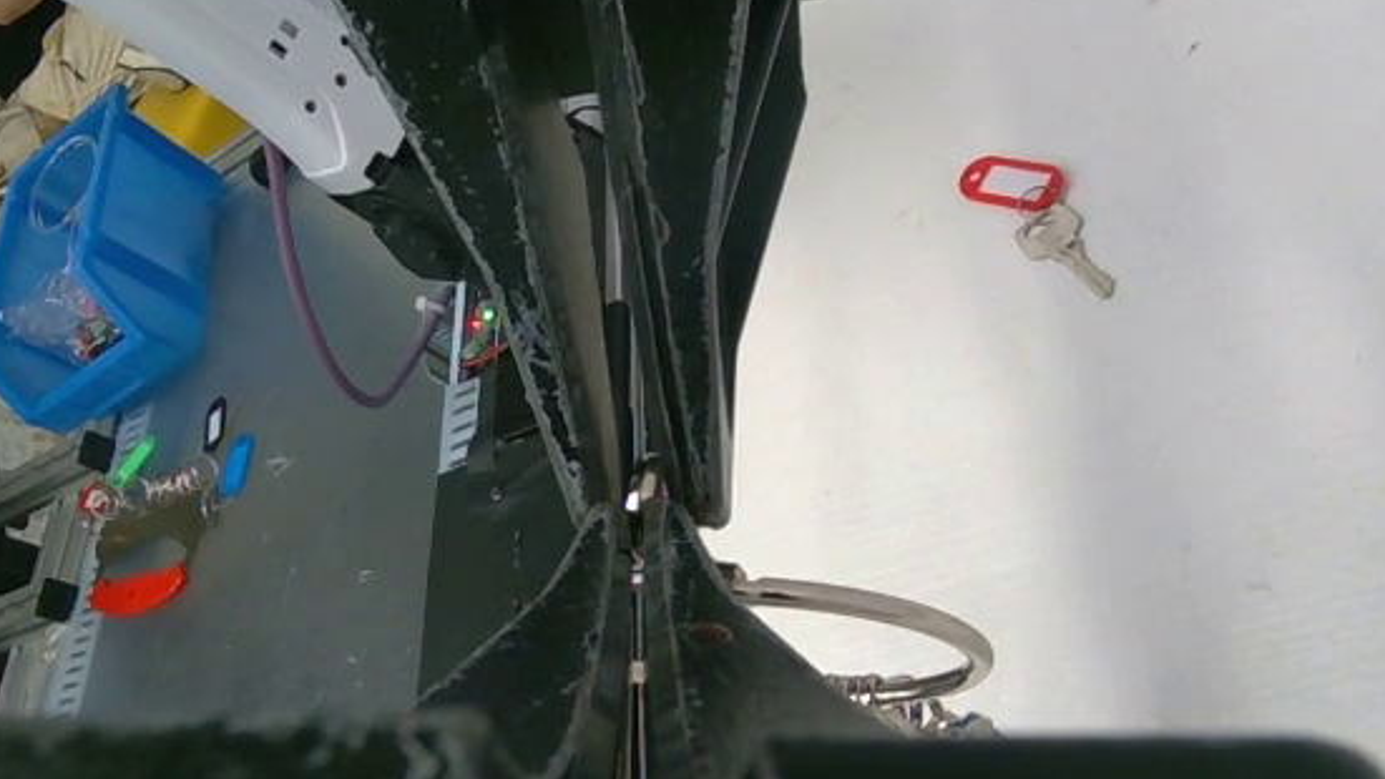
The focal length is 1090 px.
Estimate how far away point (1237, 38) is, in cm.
43.4
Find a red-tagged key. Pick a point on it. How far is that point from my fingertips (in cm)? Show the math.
Where the fingertips would meet: at (641, 526), depth ~ 14.9 cm
Red-tagged key: at (1029, 179), depth ~ 46.4 cm
Ahead = object depth - fingertip depth = 46.4 - 14.9 = 31.5 cm
Right of the fingertips ~ 16.4 cm
Down from the fingertips ~ -11.1 cm
Distance = sqrt(ahead**2 + right**2 + down**2) = sqrt(31.5**2 + 16.4**2 + (-11.1)**2) = 37.2 cm
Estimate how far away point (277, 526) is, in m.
0.688
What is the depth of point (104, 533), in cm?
81.4
